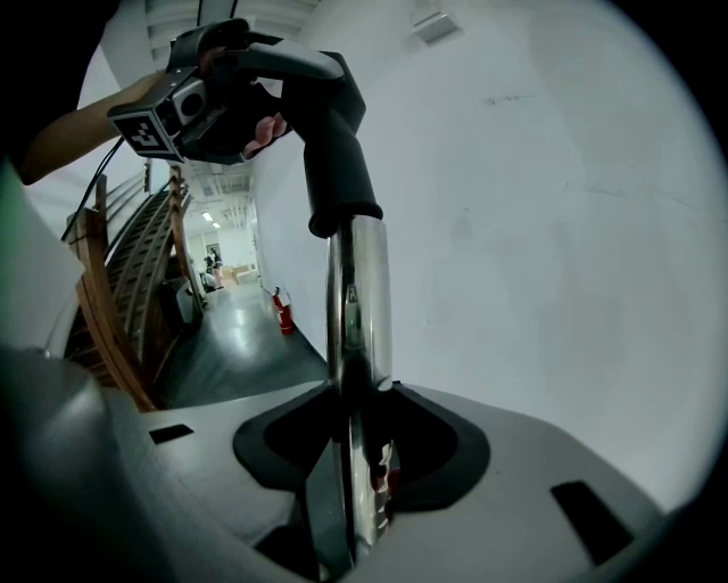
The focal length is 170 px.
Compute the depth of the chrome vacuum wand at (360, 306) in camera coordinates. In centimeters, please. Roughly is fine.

Approximately 9 centimeters.

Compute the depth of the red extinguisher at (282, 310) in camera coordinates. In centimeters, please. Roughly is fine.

Approximately 154 centimeters.

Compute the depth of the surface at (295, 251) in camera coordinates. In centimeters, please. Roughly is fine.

Approximately 108 centimeters.

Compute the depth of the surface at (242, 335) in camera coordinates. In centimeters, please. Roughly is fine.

Approximately 166 centimeters.

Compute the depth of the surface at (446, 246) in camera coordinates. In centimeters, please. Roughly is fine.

Approximately 30 centimeters.

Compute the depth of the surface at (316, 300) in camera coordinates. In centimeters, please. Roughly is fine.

Approximately 95 centimeters.

